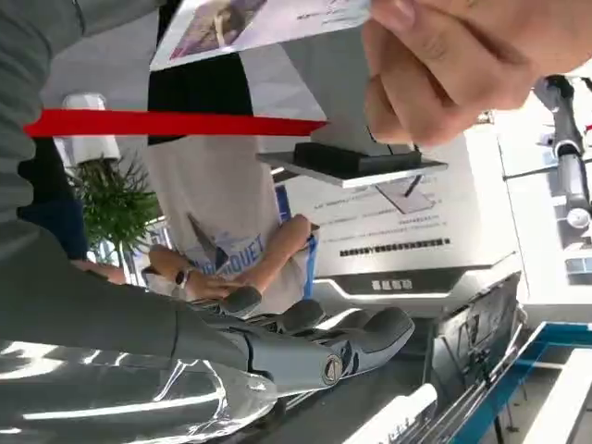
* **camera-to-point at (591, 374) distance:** 9.8 feet
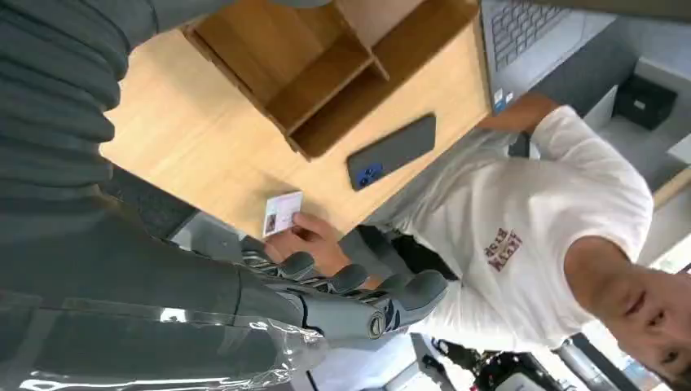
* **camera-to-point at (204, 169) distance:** 1.4 feet
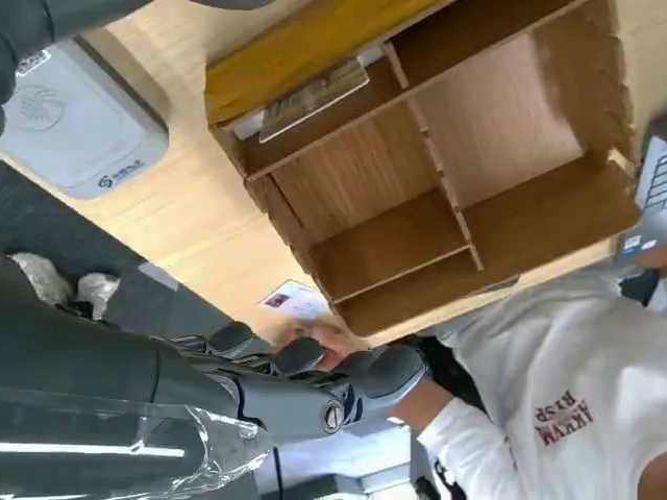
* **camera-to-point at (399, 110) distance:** 0.9 feet
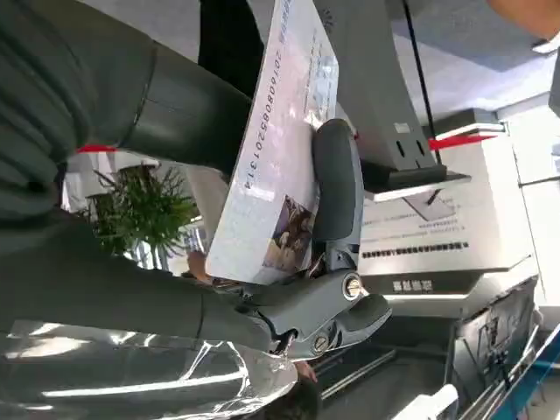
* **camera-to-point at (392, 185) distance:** 2.9 feet
